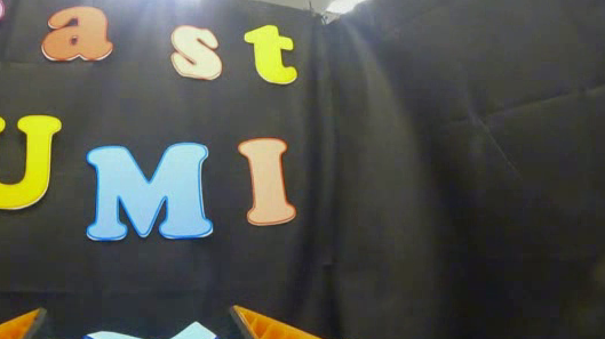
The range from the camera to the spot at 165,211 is 95.9 cm.
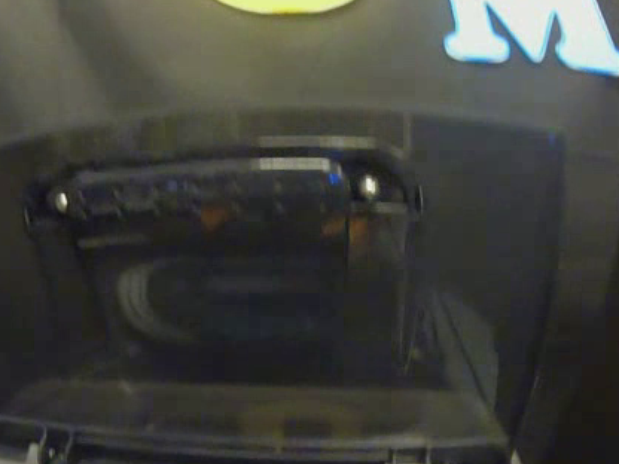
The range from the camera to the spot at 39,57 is 60.4 cm.
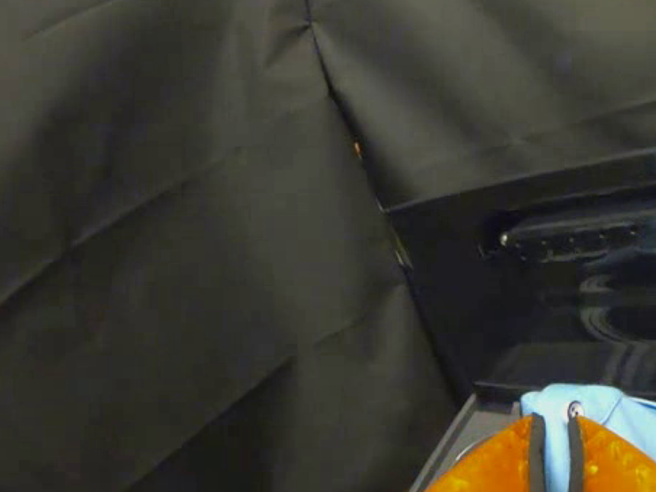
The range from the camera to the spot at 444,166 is 75.9 cm.
